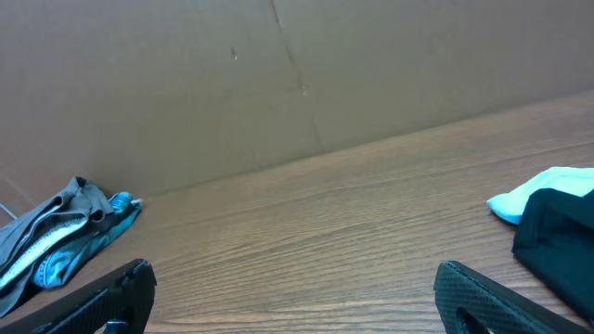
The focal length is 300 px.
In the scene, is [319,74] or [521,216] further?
[319,74]

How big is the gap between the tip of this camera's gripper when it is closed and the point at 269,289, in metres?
0.28

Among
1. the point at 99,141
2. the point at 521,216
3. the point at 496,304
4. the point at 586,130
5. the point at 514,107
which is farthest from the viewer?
the point at 99,141

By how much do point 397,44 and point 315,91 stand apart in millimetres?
171

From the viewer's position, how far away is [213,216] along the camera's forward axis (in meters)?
0.56

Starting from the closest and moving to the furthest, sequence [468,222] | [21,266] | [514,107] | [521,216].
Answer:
[521,216]
[468,222]
[21,266]
[514,107]

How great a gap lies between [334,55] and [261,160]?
0.27 m

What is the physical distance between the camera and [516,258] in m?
0.28

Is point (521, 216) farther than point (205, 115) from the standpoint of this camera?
No

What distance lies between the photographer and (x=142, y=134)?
2.232 feet

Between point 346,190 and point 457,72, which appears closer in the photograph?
point 346,190

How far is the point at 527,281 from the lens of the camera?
0.26 metres

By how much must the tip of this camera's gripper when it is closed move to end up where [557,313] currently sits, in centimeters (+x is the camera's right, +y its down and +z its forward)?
(20.4, 7.9, 13.6)

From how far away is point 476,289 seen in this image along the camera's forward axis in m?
0.07

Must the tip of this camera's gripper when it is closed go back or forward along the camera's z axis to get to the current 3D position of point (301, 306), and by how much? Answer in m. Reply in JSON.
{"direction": "forward", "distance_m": 0.220}

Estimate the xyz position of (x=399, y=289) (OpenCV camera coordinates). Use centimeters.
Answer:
(10.3, 12.2, 29.4)

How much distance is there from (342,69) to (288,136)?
0.584ft

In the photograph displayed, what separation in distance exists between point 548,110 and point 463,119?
5.00 inches

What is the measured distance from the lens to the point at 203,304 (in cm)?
36.5

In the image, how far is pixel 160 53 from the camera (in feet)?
1.93

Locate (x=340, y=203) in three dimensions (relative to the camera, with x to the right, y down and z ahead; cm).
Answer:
(7.0, 5.8, 46.0)

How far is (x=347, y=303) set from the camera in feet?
0.98

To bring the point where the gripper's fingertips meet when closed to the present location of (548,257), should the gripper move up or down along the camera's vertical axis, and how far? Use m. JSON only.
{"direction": "down", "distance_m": 0.044}

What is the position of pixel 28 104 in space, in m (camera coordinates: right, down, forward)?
(-0.603, -0.139, 0.675)

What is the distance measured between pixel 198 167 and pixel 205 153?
0.04 meters

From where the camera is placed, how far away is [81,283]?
0.50 m

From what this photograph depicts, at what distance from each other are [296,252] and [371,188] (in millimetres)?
160
